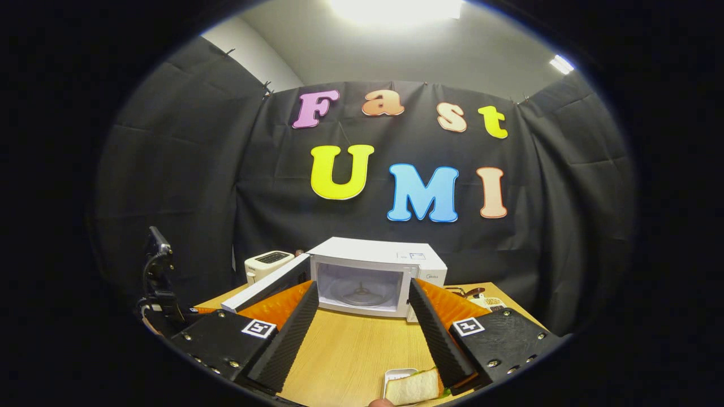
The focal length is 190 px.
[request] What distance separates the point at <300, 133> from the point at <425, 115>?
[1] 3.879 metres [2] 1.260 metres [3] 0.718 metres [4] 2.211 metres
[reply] 3
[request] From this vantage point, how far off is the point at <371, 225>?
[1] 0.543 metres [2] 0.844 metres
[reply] 2
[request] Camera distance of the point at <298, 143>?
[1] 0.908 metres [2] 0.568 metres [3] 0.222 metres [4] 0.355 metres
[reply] 1
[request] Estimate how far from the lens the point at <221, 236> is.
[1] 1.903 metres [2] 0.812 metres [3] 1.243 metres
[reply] 2
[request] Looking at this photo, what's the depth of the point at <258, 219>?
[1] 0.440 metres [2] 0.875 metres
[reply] 2
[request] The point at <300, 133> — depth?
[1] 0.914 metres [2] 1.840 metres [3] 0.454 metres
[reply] 1
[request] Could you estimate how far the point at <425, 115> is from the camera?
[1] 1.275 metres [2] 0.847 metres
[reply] 2
